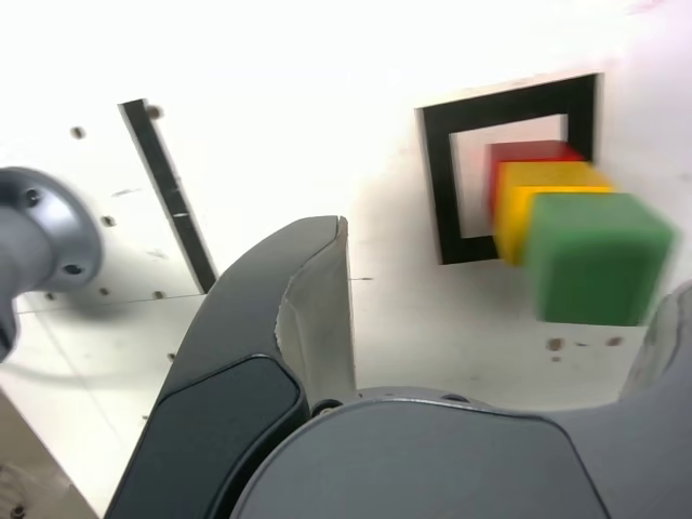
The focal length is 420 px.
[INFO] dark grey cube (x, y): Not found.
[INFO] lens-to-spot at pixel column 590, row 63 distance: 0.224 m.
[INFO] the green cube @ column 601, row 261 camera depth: 0.131 m.
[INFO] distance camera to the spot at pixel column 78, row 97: 0.280 m.
